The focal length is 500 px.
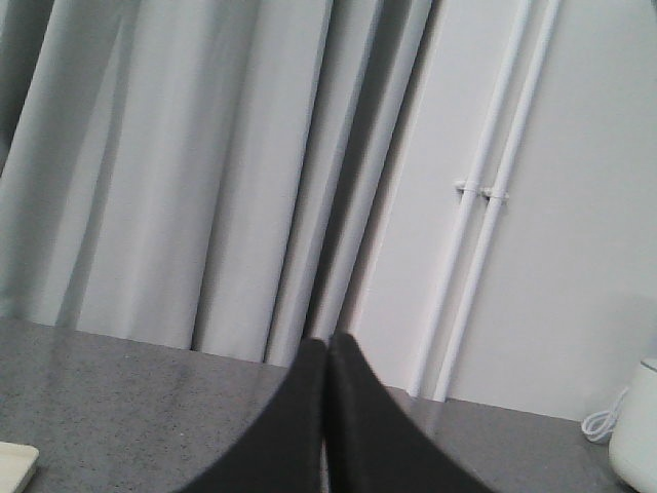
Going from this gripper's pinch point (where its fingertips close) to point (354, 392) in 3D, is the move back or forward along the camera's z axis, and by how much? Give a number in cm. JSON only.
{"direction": "back", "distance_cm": 3.0}

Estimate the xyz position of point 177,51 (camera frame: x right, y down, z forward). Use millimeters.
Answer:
(-212, -251, 692)

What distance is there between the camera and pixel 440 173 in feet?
2.602

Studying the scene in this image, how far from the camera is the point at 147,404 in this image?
553 mm

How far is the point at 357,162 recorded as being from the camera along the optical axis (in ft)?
2.560

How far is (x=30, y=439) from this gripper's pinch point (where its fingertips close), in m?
0.438

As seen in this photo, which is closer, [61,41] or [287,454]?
[287,454]

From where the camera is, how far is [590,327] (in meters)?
0.881

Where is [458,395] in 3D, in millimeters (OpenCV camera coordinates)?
(211, 268, 845)

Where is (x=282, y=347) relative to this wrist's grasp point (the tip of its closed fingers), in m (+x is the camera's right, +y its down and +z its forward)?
(-0.077, 0.142, 0.662)

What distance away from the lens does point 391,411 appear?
0.271ft

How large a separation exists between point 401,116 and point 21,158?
53.8 centimetres

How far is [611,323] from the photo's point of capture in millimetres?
887

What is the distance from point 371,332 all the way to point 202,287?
274mm

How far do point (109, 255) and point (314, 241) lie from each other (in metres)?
0.297

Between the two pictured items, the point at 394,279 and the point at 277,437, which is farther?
the point at 394,279

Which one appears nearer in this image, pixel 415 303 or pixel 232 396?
pixel 232 396

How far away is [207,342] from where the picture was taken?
2.504ft

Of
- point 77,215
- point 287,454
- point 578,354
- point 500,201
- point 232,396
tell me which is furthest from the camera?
point 578,354

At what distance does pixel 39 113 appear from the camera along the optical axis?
2.171 feet

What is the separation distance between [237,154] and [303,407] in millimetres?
688

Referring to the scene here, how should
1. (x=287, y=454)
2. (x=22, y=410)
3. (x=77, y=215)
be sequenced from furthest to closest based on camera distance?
(x=77, y=215) > (x=22, y=410) > (x=287, y=454)

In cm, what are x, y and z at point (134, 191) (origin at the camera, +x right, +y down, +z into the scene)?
(-28.1, -6.3, 72.0)

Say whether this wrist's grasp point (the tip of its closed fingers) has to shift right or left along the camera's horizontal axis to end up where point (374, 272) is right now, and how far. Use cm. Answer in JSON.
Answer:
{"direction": "right", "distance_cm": 6.6}

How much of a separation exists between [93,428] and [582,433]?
0.751m

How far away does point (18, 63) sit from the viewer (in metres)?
0.660

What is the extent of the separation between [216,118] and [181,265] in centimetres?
21.6
